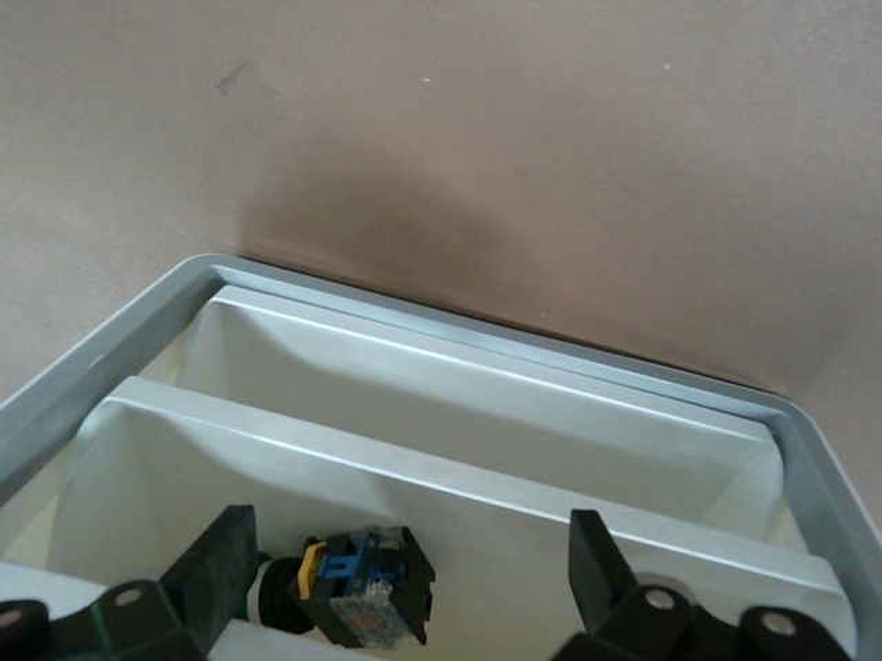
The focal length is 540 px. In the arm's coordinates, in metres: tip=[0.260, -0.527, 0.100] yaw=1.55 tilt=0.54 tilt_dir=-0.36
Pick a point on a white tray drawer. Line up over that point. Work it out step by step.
White tray drawer: pixel (455, 484)
Where the gripper would land: (423, 497)
Gap right in the image ≈ 0.011 m
Gap up in the image ≈ 0.008 m
Image right, in the arm's axes = (cos(yaw), sin(yaw)) = (cos(1.55), sin(1.55)) = (0.021, 1.000)
Image up, in the arm's axes = (-sin(yaw), cos(yaw)) = (-1.000, 0.021)
Move = gap right × image right + gap up × image up = 0.011 × (0.021, 1.000) + 0.008 × (-1.000, 0.021) = (-0.008, 0.011) m
Goal = tip + move = (0.260, -0.527) + (-0.008, 0.011) = (0.252, -0.516) m
Length of the move = √((-0.008)² + 0.011²) = 0.014 m
Lined up to begin with (within 0.02 m)? 0.014 < 0.02, so yes
